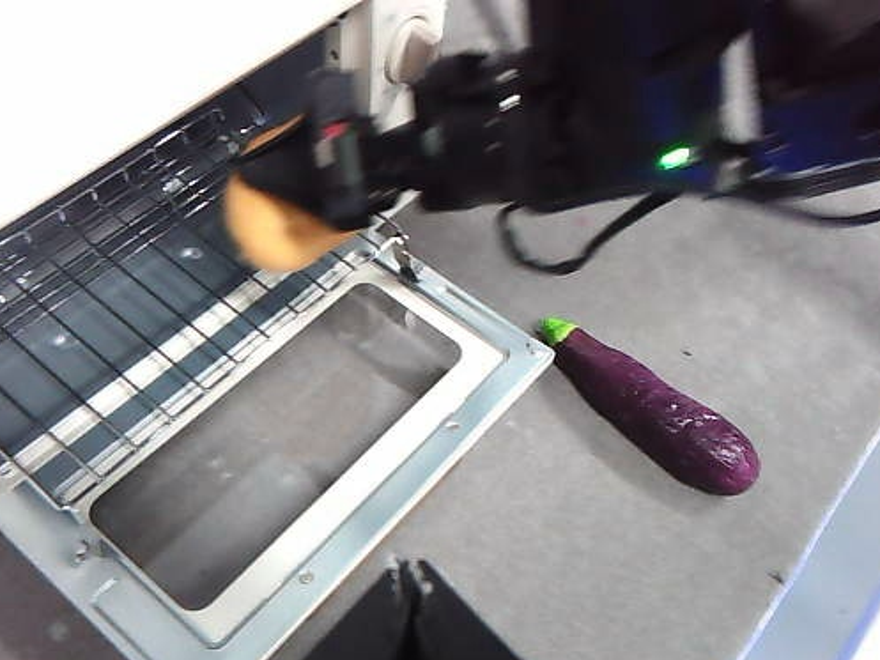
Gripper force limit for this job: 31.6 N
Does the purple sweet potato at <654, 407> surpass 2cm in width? Yes
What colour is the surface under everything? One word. Grey
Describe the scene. A toaster oven stands with its door open and its wire rack showing. A dark robot arm holds a blurry orange-tan object over the rack. A long purple item with a green tip lies on the surface nearby.
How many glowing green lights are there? Just one
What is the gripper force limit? 31.6 N
